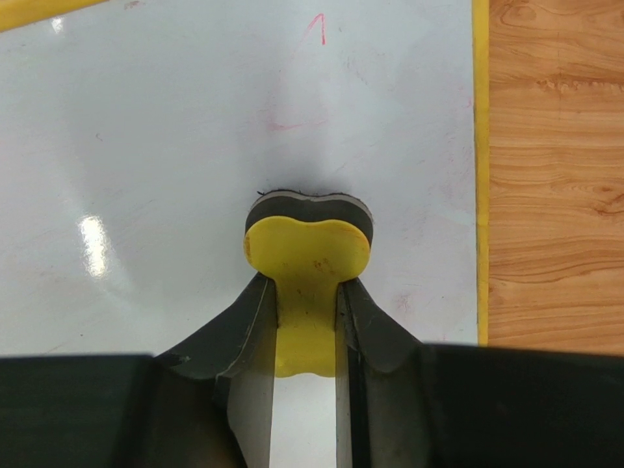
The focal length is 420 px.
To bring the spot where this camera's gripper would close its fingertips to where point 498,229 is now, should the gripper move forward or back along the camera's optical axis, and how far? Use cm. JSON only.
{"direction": "forward", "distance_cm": 12.9}

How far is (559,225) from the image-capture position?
11.14 inches

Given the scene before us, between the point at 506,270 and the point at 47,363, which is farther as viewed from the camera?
the point at 506,270

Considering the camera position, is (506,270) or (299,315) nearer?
(299,315)

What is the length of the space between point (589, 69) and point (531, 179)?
0.09 m

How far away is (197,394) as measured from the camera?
0.156 feet

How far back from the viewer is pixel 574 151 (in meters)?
0.28

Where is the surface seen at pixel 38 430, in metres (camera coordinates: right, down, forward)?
(-0.021, 0.015, 0.031)

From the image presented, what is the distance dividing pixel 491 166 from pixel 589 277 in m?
0.10

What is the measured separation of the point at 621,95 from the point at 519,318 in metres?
0.17

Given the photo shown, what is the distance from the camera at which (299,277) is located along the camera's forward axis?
0.13m

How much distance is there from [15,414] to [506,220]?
0.29 metres

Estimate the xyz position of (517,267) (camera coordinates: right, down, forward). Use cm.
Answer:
(13.6, 2.2, 28.0)

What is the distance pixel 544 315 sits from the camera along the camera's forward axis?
28.3cm

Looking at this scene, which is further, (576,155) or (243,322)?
(576,155)

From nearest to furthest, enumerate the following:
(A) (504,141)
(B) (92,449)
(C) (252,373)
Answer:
(B) (92,449)
(C) (252,373)
(A) (504,141)

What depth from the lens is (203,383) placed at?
0.05m

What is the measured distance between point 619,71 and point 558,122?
5.6cm

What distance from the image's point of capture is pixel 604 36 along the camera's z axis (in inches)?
11.14

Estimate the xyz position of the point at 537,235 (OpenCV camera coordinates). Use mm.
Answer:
(150, 1, 281)

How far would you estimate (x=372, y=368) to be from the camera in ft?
0.22

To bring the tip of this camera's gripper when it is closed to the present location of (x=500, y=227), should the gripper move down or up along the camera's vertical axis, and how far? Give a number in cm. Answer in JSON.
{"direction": "up", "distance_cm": 2.1}

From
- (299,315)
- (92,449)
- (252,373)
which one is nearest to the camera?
(92,449)

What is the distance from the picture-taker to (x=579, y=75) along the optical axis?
0.925ft

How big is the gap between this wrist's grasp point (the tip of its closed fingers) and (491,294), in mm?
179

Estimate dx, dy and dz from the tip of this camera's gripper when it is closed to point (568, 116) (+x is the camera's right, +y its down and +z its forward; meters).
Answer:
(0.176, -0.096, 0.133)

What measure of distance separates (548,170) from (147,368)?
302mm
